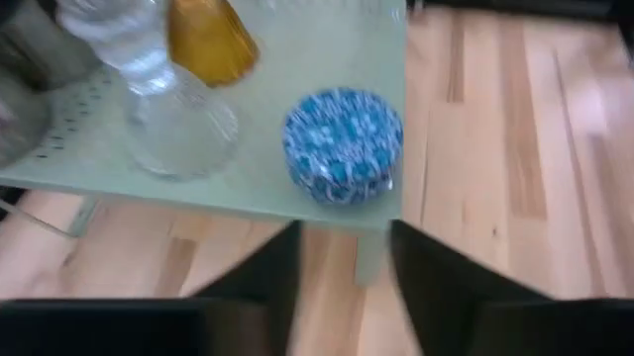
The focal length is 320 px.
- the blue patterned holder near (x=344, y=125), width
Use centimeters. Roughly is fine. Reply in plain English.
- Measured across, the blue patterned holder near (x=344, y=125) comes to 6 centimeters.
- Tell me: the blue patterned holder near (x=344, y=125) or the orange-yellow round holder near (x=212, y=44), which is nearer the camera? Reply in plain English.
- Between the blue patterned holder near (x=344, y=125) and the orange-yellow round holder near (x=212, y=44), the one more in the foreground is the blue patterned holder.
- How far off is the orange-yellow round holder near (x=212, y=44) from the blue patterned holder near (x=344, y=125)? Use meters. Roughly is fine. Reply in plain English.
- A string stretched from the blue patterned holder near (x=344, y=125) to the orange-yellow round holder near (x=212, y=44) would measure 0.12 meters.
